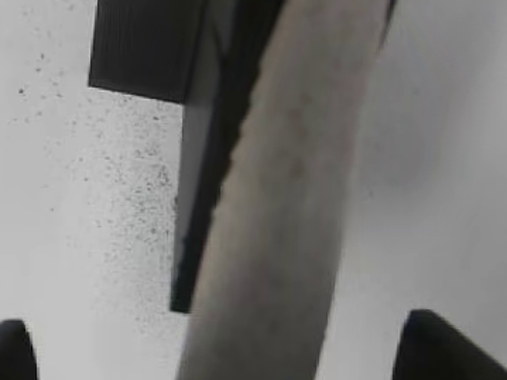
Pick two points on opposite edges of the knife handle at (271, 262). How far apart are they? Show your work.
True size ≈ 1.7 cm
Opposite edges: (204, 247), (335, 276)
Size in the image = sqrt((335 - 204)^2 + (276 - 247)^2) = 134 px
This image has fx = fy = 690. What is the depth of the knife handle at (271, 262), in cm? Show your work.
Distance from the camera = focal length * true size / size in the image = 690 * 1.7 / 134 = 8.8 cm
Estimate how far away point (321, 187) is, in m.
0.082
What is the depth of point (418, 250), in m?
0.243
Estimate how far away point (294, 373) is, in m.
0.087
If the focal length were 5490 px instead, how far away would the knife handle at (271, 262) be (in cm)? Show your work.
Distance from the camera = focal length * true size / size in the image = 5490 * 1.7 / 134 = 69.6 cm
